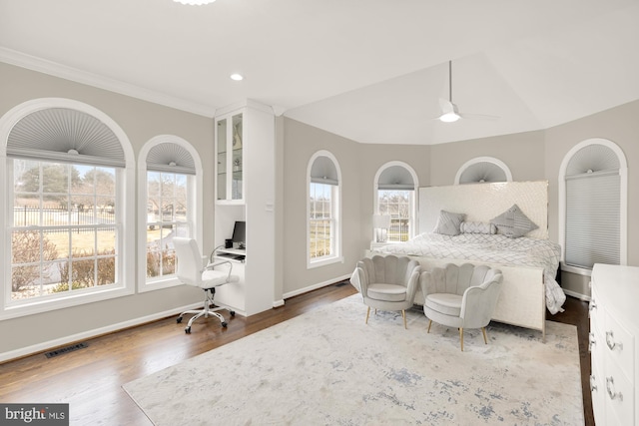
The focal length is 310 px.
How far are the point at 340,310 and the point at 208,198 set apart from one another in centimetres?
242

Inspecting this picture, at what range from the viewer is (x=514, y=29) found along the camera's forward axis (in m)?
2.46

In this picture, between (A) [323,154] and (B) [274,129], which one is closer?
(B) [274,129]

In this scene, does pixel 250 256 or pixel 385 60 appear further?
pixel 250 256

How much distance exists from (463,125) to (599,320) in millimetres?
5003

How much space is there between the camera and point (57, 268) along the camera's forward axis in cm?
322

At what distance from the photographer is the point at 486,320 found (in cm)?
314

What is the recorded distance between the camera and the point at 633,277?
194 cm

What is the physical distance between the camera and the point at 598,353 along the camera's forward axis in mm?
1684

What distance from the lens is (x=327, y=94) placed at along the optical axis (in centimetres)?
385

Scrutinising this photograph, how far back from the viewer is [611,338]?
1403 millimetres

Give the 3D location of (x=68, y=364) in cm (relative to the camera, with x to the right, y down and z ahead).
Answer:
(-223, 135, 275)

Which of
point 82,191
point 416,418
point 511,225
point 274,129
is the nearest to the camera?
point 416,418

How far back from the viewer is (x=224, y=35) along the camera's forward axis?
2.54 metres

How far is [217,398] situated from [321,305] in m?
2.31

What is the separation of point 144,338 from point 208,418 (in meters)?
1.68

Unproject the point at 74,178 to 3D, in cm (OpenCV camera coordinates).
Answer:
(-263, -38, 332)

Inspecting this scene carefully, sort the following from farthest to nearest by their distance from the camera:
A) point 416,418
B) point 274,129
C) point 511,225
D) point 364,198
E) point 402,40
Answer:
point 364,198, point 511,225, point 274,129, point 402,40, point 416,418

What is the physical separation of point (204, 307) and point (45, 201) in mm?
2084

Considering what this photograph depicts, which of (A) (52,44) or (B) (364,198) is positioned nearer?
(A) (52,44)

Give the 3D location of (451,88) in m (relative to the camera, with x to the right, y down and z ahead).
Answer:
(2.17, -2.05, 5.08)

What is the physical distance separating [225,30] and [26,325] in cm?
327

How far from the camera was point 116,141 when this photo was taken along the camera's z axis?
137 inches
